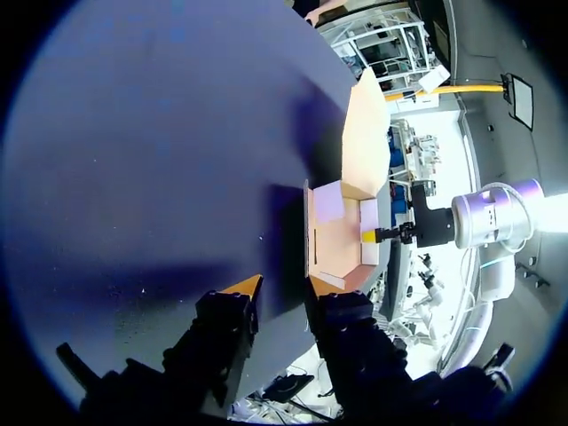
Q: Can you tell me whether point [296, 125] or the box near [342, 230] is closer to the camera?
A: point [296, 125]
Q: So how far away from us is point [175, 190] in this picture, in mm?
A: 106
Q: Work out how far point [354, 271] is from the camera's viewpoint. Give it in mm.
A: 319
